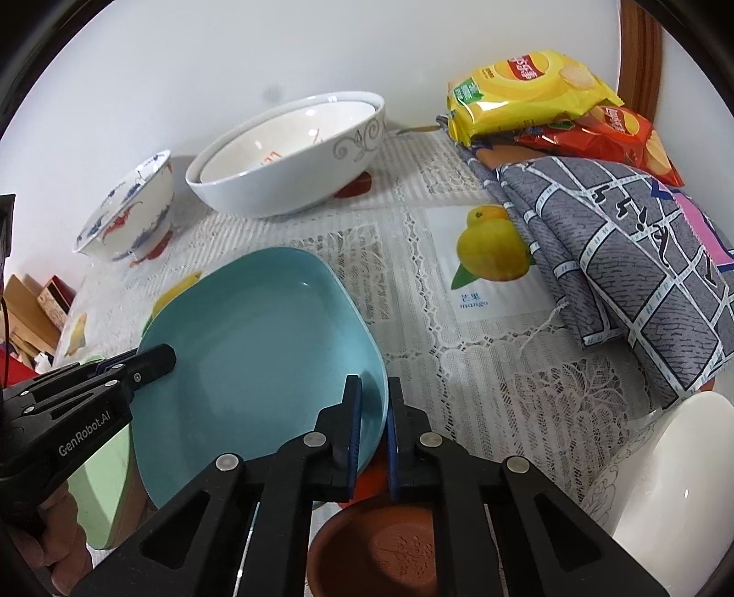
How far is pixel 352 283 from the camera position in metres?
0.177

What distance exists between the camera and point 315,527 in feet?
0.346

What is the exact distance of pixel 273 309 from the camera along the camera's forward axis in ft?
0.533

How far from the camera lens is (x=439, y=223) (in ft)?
0.619

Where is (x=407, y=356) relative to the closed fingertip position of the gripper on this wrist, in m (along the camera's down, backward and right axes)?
(-0.014, -0.016, 0.017)

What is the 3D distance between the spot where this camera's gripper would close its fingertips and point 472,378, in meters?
0.049

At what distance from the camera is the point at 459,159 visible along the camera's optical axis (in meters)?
0.242

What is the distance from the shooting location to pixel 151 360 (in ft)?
0.411

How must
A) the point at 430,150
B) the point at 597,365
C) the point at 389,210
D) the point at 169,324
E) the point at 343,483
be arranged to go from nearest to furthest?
the point at 343,483
the point at 597,365
the point at 169,324
the point at 389,210
the point at 430,150

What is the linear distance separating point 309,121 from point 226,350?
26.6cm

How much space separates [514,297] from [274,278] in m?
0.145

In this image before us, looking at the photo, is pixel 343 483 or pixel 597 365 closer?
pixel 343 483

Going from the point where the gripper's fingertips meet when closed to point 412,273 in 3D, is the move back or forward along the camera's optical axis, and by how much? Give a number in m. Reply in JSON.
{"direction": "forward", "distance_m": 0.044}

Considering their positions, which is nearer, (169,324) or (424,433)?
(424,433)

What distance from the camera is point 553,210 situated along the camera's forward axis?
4.97 inches

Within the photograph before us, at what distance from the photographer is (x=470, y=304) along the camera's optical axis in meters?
0.155

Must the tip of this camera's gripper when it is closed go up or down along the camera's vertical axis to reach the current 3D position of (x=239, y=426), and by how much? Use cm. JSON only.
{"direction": "down", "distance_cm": 2.5}

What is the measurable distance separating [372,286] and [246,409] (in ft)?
0.340

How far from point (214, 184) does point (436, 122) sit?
0.959ft

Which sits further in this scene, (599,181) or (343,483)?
(599,181)

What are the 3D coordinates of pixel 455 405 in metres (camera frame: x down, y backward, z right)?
(0.044, -0.128, 0.040)

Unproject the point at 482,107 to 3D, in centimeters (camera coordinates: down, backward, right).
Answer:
(-18.7, -19.4, 10.0)

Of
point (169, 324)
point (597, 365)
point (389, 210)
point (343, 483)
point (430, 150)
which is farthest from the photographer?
point (430, 150)

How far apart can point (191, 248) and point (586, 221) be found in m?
0.323

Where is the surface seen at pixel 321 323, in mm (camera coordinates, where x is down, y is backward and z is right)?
(6, -150, -27)

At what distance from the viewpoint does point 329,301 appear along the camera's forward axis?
148mm

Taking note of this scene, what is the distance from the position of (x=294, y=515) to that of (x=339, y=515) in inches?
1.95
